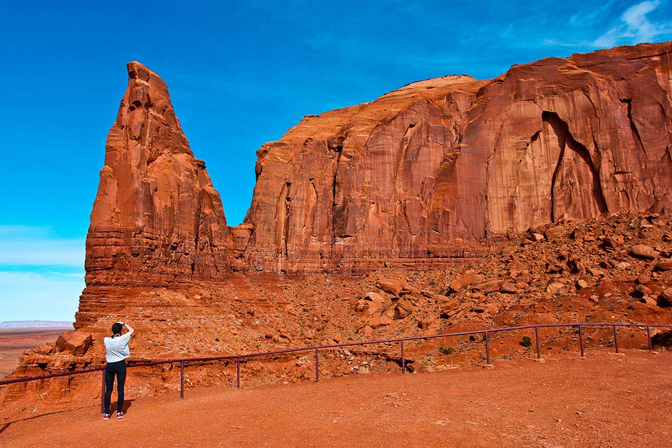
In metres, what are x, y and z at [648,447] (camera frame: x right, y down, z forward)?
(5.20, 3.73, 7.93)

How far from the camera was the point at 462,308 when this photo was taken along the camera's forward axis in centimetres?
3073

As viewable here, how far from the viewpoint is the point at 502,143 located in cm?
4391

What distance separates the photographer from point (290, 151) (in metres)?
47.8

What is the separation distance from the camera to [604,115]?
42.1 m

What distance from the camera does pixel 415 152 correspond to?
46.4m

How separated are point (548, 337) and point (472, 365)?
8.73m

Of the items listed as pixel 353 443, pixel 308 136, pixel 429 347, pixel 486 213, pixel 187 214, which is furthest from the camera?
pixel 308 136

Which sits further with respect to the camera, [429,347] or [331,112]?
[331,112]

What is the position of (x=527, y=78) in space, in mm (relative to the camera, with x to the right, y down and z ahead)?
(17594, -13406, 44629)

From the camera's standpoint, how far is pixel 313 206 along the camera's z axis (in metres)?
47.0

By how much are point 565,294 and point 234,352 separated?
65.4 feet

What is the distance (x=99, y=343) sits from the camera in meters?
21.6

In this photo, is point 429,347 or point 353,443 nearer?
point 353,443

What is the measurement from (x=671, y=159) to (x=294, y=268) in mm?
32935

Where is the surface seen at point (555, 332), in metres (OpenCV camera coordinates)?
(11.27, 5.56, 24.57)

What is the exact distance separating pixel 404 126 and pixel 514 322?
84.3 feet

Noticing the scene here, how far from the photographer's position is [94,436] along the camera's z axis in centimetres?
935

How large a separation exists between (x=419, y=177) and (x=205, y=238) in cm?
2085

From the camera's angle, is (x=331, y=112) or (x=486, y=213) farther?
(x=331, y=112)

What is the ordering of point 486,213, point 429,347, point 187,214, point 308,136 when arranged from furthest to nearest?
1. point 308,136
2. point 486,213
3. point 187,214
4. point 429,347

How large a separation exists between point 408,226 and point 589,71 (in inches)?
833

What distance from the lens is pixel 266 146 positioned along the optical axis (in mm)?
47845
